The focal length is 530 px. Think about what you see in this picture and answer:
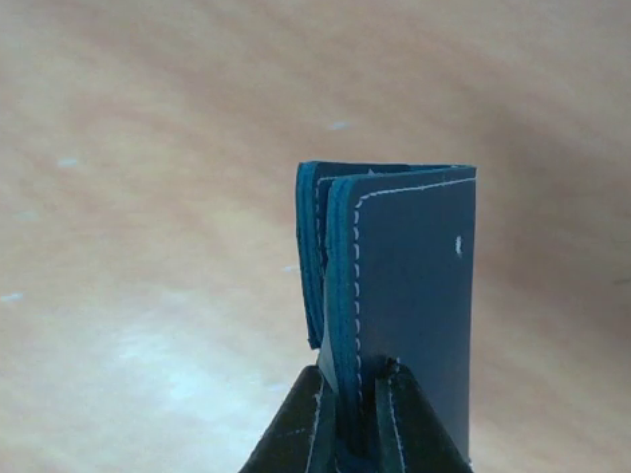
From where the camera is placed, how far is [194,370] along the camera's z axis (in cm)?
21.6

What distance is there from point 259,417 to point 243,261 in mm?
61

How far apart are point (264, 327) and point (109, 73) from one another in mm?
126

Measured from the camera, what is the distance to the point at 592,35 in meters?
0.201

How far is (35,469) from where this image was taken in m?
0.223

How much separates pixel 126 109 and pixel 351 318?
7.03 inches

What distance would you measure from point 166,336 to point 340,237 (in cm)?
15.7

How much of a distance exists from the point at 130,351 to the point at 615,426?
19.1cm

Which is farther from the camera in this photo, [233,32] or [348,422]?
[233,32]

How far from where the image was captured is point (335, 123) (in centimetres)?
21.3

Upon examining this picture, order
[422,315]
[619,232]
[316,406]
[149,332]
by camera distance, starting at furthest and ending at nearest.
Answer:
[149,332]
[619,232]
[422,315]
[316,406]

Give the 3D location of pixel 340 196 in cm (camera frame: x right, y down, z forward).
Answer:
(0.4, -0.6, 8.1)

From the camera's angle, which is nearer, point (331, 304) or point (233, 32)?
point (331, 304)

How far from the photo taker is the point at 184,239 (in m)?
0.219

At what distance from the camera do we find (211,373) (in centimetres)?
21.5

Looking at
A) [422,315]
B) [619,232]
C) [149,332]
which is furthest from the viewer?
[149,332]

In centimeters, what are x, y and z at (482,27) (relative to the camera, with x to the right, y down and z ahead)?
(6.9, -8.6, 20.7)

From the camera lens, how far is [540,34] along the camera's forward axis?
20.4 cm

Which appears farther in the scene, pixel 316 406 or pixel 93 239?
pixel 93 239

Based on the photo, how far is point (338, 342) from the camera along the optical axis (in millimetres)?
82

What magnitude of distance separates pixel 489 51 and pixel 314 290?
0.161 metres

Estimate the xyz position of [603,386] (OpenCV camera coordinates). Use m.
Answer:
(0.110, 0.057, 0.196)

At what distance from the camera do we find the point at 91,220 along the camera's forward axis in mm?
224
